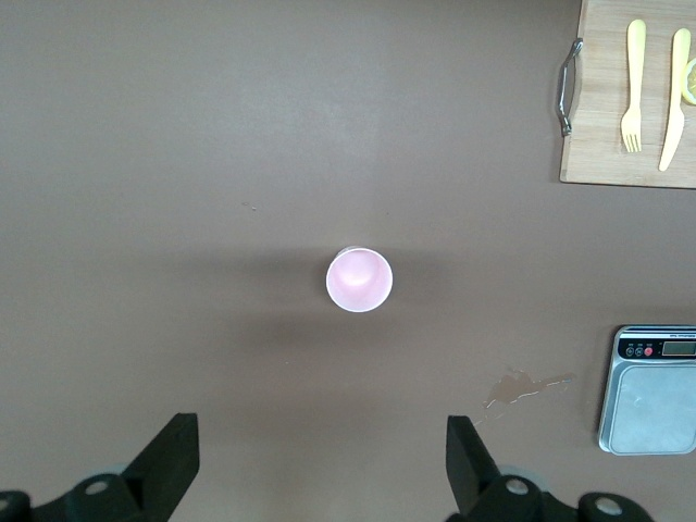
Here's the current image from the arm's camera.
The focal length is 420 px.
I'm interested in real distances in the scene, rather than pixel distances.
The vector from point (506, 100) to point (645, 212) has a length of 0.259 meters.
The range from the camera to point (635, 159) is 0.559 meters.
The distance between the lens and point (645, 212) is 0.587 meters.
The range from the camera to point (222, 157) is 0.522 meters.
